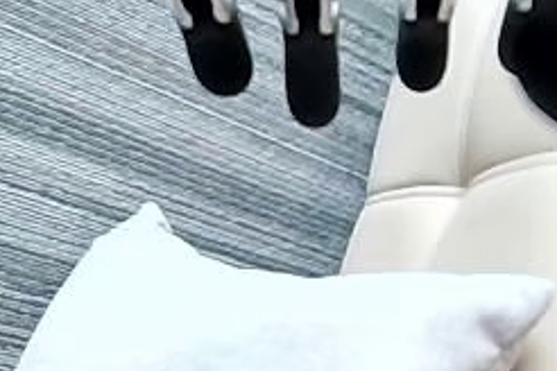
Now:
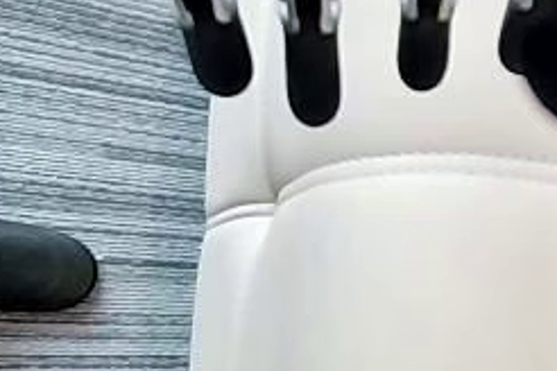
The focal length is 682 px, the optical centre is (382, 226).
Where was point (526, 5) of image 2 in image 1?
on the gripper
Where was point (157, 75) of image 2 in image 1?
[283, 253]
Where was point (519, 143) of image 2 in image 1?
out of view
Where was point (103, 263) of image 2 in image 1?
out of view
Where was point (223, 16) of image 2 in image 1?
on the gripper
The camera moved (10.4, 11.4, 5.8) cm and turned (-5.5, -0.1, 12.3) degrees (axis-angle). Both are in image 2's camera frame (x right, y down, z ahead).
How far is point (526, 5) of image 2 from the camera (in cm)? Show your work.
Same point in image 1: it moves with the camera, so can't triangulate
Depth by eye ≈ 7.0 cm
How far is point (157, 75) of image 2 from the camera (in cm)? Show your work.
Same point in image 1: (283, 253)
Lens distortion: small
Corrected for the turn = (283, 253) rotated by (5.5, 0.1, -12.3) degrees = (285, 208)
Parallax in y = 208 − 75 = 133 px
Pixels from centre = 208 − 226 = -18 px
Depth = (focal length × move down − pixels from centre × move ahead) / parallax = (682 × 11.4 − (-18) × 5.8) / 133 = (7774.8 − (-104.4)) / 133 = 7879.2 / 133 = 59.2 cm
